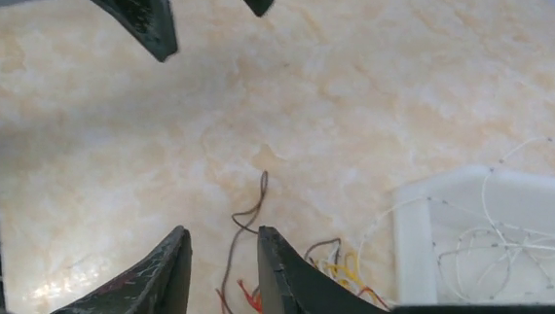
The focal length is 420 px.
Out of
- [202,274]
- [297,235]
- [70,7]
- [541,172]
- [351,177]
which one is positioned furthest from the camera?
[70,7]

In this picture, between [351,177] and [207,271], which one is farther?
[351,177]

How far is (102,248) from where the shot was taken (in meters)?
0.332

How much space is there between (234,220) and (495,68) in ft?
1.183

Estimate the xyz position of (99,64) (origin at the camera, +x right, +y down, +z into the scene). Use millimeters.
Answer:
(-197, -102, 453)

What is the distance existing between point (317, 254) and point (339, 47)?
0.867 feet

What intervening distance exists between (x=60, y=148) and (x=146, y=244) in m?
0.136

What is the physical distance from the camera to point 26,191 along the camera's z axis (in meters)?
0.354

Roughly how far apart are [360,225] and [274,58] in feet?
0.718

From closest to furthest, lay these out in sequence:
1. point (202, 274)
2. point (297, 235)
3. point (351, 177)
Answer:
point (202, 274)
point (297, 235)
point (351, 177)

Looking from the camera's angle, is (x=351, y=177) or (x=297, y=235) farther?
(x=351, y=177)

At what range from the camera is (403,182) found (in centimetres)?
40.5

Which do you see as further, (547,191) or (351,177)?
(351,177)

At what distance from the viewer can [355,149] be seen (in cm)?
42.1

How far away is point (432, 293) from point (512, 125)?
0.249 m

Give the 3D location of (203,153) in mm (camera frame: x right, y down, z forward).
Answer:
(-72, -4, 399)

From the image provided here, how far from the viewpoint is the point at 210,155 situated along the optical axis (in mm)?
398

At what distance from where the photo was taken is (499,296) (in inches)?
13.58

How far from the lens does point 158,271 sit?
95mm

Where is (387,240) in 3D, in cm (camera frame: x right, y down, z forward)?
(9.3, 7.2, 36.7)

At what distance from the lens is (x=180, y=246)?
0.117 meters

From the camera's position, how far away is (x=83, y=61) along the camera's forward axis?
45.3 cm

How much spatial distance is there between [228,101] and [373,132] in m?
0.151
